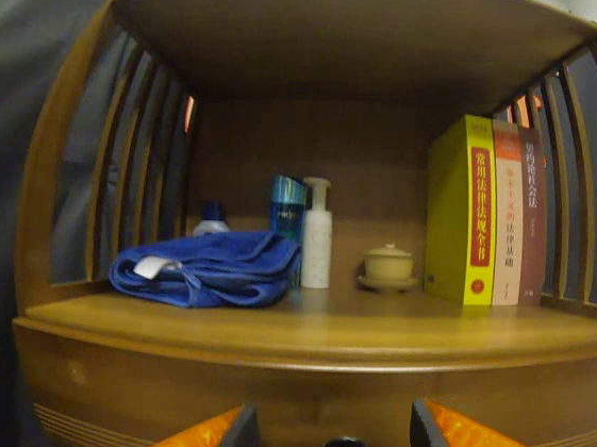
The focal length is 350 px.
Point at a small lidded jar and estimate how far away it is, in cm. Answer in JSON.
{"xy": [387, 266], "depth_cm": 49.1}
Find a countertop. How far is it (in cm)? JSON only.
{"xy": [330, 327], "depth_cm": 27.5}
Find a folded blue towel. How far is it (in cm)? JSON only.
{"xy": [208, 268], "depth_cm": 31.6}
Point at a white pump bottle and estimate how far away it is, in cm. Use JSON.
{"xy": [316, 236], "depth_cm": 51.8}
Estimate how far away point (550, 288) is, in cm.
40.8
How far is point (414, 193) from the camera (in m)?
0.568
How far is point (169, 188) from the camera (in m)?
0.495
